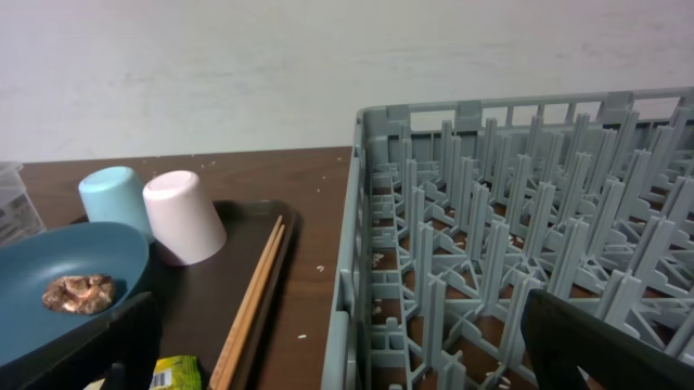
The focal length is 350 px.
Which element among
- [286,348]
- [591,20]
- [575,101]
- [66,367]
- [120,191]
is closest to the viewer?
[66,367]

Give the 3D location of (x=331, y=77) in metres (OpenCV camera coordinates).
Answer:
(-0.020, -0.184, 0.557)

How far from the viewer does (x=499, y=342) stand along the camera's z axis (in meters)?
0.257

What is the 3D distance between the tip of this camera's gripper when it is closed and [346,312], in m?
0.093

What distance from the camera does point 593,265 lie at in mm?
304

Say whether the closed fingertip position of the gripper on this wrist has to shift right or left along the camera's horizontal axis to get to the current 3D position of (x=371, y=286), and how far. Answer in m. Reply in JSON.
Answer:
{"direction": "right", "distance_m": 0.024}

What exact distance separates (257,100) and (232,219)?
0.237 meters

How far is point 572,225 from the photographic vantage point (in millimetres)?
239

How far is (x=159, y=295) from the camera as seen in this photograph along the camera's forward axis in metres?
0.341

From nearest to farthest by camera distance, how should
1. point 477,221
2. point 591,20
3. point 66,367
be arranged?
point 66,367 < point 477,221 < point 591,20

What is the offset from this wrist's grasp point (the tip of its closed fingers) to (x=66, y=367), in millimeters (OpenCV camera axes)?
(-48, -5, -35)

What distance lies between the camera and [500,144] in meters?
0.436

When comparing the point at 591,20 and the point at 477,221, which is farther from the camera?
the point at 591,20

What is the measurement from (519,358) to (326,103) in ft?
1.739

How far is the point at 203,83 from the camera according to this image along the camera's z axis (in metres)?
0.579

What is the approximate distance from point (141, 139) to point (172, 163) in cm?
8.3

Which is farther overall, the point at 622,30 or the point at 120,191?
the point at 622,30

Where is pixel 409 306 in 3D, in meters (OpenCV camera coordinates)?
(0.053, 0.092, 0.286)

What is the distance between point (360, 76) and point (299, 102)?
108 mm

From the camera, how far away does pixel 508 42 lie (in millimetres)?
510

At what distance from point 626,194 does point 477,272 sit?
165 mm

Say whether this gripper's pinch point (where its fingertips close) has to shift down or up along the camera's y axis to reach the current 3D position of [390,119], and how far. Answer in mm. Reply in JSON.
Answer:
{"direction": "up", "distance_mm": 133}

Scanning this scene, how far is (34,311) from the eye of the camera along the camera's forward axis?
0.331m

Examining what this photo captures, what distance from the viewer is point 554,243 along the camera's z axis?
32.9cm

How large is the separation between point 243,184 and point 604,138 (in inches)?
18.27

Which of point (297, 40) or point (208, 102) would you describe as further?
point (208, 102)

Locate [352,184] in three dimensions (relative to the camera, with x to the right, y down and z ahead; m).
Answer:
(0.007, -0.007, 0.286)
